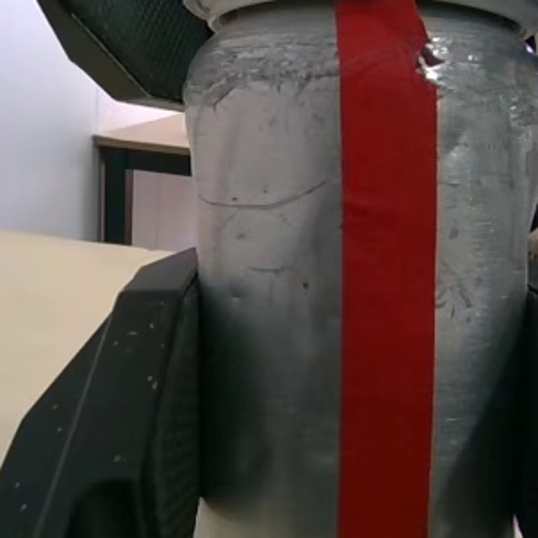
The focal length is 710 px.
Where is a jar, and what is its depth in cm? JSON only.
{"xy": [358, 334], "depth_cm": 7.0}
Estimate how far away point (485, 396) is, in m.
0.074
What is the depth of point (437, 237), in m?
0.070
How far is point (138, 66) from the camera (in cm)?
9.6
